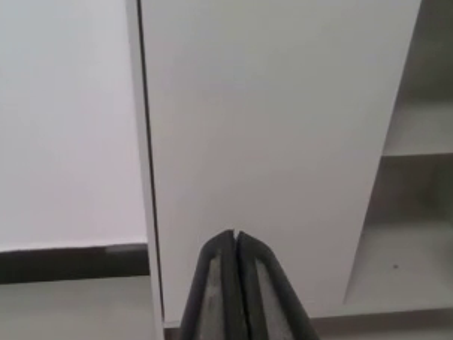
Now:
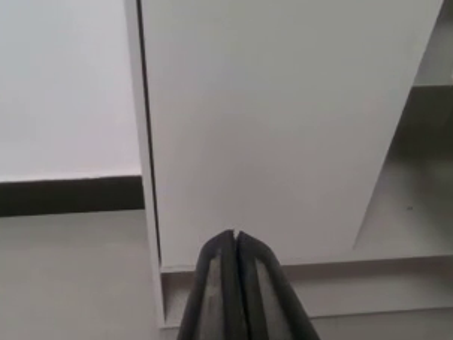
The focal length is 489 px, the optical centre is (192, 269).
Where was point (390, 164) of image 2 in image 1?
[373, 225]
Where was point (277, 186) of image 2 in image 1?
[270, 244]
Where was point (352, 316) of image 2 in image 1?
out of view
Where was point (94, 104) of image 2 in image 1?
[104, 178]
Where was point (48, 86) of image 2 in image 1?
[63, 163]
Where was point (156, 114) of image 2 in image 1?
[161, 181]
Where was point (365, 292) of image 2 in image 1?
out of view
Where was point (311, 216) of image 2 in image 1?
[303, 272]
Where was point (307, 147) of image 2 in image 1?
[294, 209]
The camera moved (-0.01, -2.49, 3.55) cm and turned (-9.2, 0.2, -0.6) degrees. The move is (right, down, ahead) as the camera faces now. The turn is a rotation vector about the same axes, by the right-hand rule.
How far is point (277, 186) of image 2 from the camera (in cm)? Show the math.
Match in image 1: (270, 244)
Lens distortion: small
Corrected for the turn = (270, 244) rotated by (9.2, -0.2, 0.6) degrees = (271, 165)
Parallax in y = 165 - 186 = -21 px
Pixels from centre = 165 - 269 = -104 px
Depth = (focal length * move down - pixels from centre * move ahead) / parallax = (489 * (-2.49) - (-104) * 3.55) / (-21) = (-1217.61 - (-369.2)) / (-21) = -848.41 / (-21) = 40.4 cm
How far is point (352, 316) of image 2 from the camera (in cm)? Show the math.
Match in image 1: out of view, so can't triangulate
Estimated depth: about 59.3 cm
